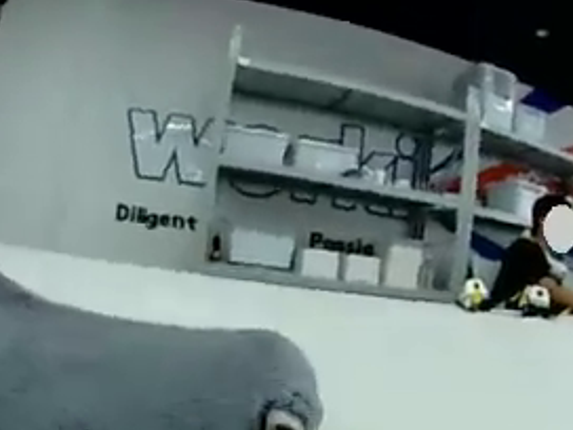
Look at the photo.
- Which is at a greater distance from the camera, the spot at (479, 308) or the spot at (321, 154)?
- The spot at (321, 154)
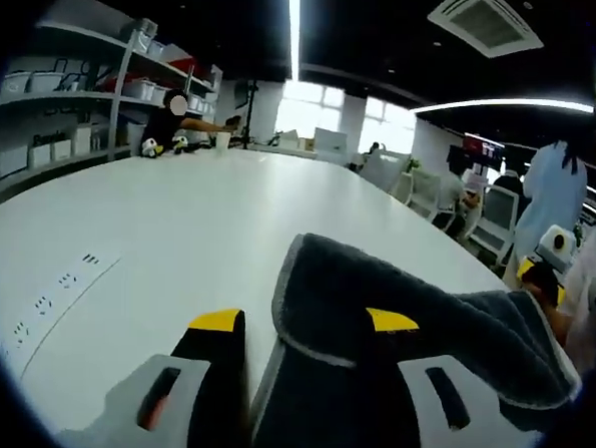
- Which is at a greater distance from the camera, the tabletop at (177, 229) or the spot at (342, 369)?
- The tabletop at (177, 229)
